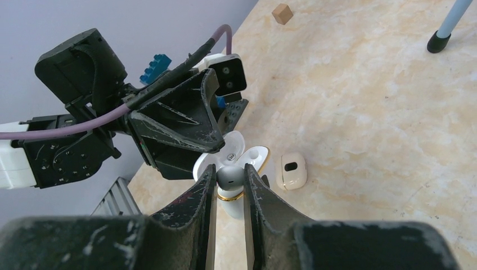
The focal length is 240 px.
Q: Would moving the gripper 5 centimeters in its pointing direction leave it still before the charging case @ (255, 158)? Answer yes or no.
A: no
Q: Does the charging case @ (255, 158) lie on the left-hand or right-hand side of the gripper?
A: right
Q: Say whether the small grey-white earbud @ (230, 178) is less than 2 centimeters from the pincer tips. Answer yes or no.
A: yes
